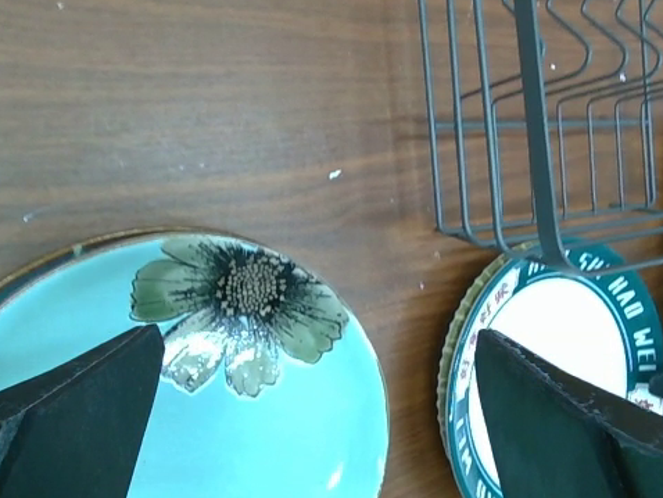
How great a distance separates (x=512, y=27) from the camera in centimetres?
36.3

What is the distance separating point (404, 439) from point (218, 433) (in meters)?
0.126

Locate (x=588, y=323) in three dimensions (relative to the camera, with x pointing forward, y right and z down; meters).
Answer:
(0.374, 0.181, 0.053)

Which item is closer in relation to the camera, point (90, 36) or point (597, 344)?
point (90, 36)

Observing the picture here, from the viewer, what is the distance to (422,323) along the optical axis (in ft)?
1.084

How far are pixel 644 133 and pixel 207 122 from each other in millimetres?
351

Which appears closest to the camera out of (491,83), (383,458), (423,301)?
(383,458)

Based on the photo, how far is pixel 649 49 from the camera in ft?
1.436

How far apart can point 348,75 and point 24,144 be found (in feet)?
0.547

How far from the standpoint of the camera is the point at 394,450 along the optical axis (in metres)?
0.322

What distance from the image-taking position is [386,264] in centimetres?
31.7

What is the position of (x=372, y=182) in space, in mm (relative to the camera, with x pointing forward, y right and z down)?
(312, 24, -38)

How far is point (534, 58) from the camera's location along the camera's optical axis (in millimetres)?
210

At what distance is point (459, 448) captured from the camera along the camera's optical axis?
0.303 metres

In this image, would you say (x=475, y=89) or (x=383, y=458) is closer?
(x=383, y=458)

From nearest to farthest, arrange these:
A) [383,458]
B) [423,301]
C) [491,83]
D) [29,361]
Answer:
1. [29,361]
2. [383,458]
3. [423,301]
4. [491,83]

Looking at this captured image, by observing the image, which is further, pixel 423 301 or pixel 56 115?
pixel 423 301

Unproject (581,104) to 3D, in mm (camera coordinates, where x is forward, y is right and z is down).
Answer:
(398, 188, -108)

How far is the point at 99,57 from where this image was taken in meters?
0.244

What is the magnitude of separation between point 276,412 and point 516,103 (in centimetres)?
25.7

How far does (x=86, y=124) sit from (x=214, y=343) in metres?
0.113

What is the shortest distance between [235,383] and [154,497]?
0.191 ft

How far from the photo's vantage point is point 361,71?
0.307 meters
